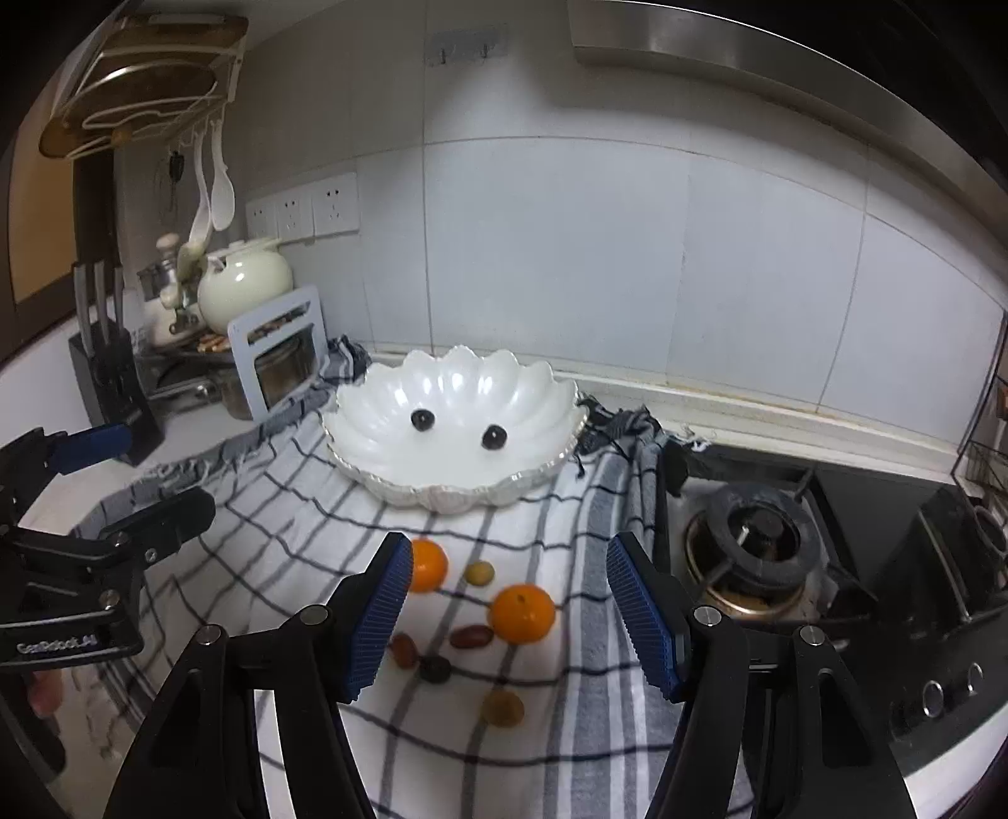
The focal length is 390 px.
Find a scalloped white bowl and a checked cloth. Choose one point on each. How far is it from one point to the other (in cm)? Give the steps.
Scalloped white bowl: at (555, 396), depth ≈ 46.8 cm
Checked cloth: at (283, 504), depth ≈ 36.6 cm
Difference across the image ≈ 32.5 cm
Depth difference = 46.8 - 36.6 = 10.2 cm
Distance = √(difference across the image² + depth difference²) = √(32.5² + 10.2²) = 34.1 cm
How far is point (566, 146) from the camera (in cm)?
36.5
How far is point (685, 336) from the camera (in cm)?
46.0
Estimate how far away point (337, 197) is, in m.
0.454
